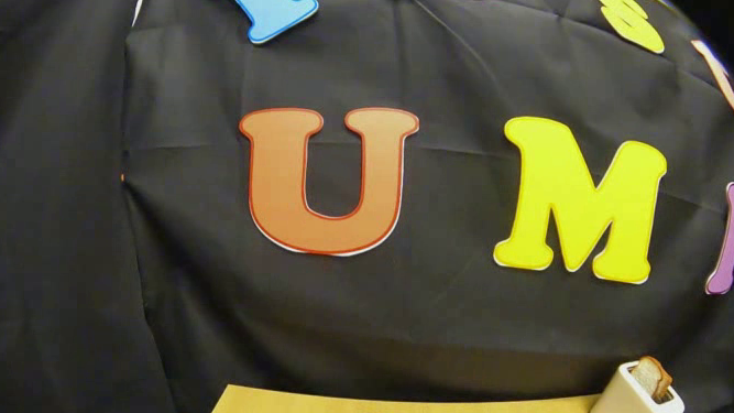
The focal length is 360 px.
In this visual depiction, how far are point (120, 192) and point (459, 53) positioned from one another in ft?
2.393

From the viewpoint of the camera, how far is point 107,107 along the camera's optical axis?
57.3cm

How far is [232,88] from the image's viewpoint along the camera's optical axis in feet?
2.101

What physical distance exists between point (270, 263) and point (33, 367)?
579 mm

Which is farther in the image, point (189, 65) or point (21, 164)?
point (189, 65)

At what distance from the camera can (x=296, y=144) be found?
2.023ft

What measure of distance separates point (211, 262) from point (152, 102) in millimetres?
423

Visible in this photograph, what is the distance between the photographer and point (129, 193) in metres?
0.622

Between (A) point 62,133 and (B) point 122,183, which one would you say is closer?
(A) point 62,133

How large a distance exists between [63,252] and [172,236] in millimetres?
240

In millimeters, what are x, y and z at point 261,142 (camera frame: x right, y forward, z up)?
(-189, 627, 142)

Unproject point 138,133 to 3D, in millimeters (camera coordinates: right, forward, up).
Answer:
(-472, 630, 210)

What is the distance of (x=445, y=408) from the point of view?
1.939ft

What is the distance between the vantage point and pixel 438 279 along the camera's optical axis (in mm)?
575

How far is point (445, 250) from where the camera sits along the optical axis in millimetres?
573

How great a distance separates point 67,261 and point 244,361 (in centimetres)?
45.3

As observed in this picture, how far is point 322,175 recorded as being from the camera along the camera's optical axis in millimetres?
607

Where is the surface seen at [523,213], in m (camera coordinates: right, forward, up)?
(0.260, 0.541, 0.002)

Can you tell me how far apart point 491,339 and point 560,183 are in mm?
334

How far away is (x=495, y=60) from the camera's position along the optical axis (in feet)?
1.721
